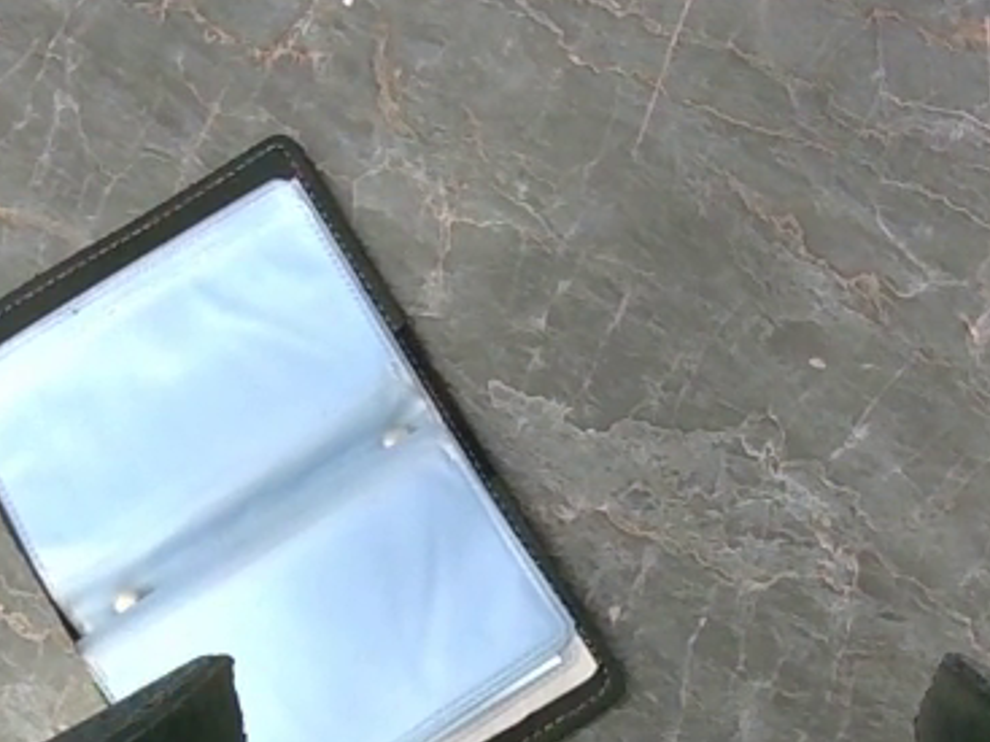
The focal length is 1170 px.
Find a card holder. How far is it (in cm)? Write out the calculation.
Position in the image: (257, 514)
Edges: (94, 676), (478, 447)
Apparent size = √((478 - 94)² + (676 - 447)²) = 447 px
Real size ≈ 10.1 cm
Distance = focal length · real size / apparent size = 1170 · 10.1 / 447 = 26.4 cm
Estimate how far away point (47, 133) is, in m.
0.286
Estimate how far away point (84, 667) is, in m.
0.270
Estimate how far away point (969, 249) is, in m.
0.278
